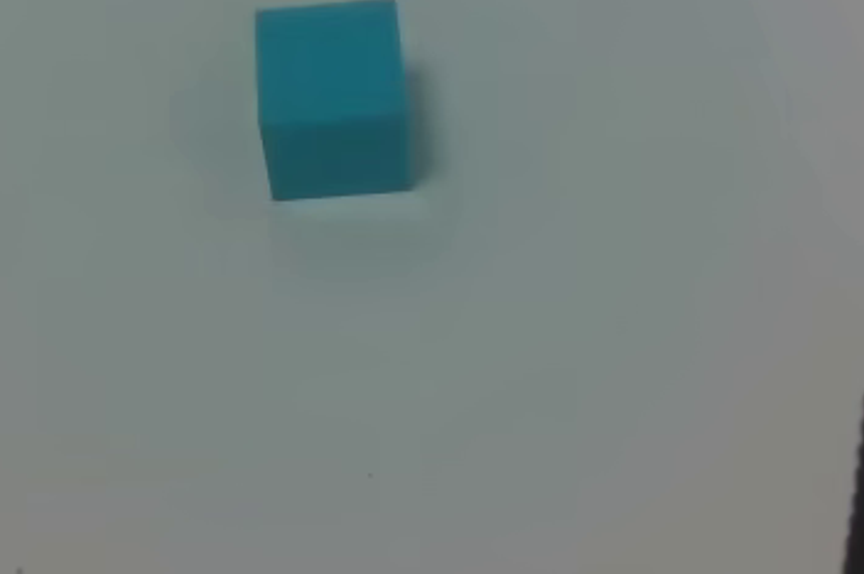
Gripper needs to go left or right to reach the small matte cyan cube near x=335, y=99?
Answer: right
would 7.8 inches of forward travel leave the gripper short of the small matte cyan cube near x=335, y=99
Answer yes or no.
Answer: Yes
